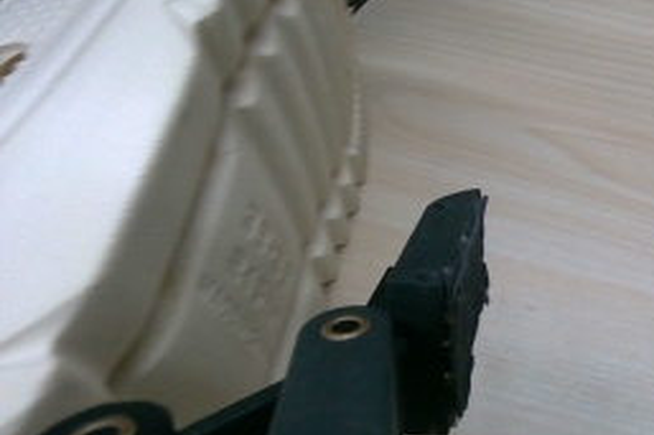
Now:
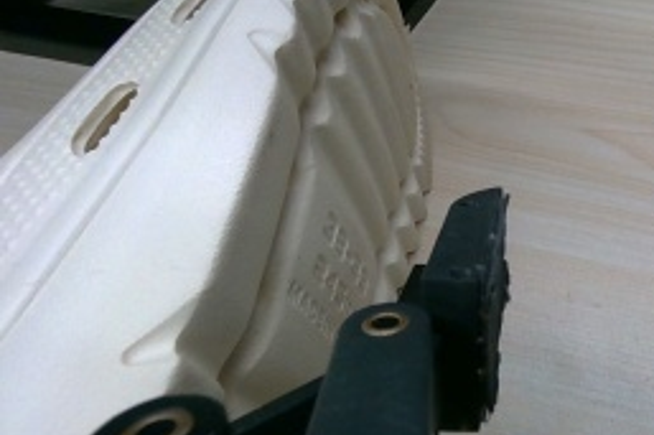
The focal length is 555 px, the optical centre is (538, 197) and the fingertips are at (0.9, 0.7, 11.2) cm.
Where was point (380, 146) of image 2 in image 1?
[312, 133]
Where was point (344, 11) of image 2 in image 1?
out of view
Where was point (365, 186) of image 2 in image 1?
[293, 175]
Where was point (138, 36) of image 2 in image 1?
out of view
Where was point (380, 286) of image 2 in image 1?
[304, 281]
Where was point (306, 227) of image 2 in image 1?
[223, 217]
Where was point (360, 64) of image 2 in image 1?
[294, 45]
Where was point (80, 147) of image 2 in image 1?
out of view
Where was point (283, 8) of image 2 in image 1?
out of view
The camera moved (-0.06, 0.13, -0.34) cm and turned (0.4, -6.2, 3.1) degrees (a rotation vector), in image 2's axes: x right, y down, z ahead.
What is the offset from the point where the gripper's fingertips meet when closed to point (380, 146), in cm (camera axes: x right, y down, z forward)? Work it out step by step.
Match in image 1: (312, 133)
Lens distortion: small
Corrected for the turn = (312, 133) rotated by (-0.4, 6.2, -3.1) degrees = (377, 149)
Shift in x = 377 - 380 = -3 px, too small to triangulate
Estimated depth ~ 16.7 cm
Right of the camera = (x - centre x) * depth / focal length = (380 - 538) * 16.7 / 555 = -4.8 cm
Down from the camera = (y - centre y) * depth / focal length = (146 - 197) * 16.7 / 555 = -1.5 cm
From the fingertips = (right, down, depth) - fingertips = (-4.8, -1.5, 16.7) - (0.9, 0.7, 11.2) = (-5.7, -2.2, 5.5) cm
Between the fingers? no
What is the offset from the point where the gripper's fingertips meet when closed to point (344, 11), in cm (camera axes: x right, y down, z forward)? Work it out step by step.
Match in image 1: out of view, so can't triangulate
Estimated depth ~ 15.0 cm
Right of the camera = (x - centre x) * depth / focal length = (344 - 538) * 15.0 / 555 = -5.2 cm
Down from the camera = (y - centre y) * depth / focal length = (11 - 197) * 15.0 / 555 = -5.0 cm
From the fingertips = (right, down, depth) - fingertips = (-5.2, -5.0, 15.0) - (0.9, 0.7, 11.2) = (-6.1, -5.7, 3.8) cm
Between the fingers? no
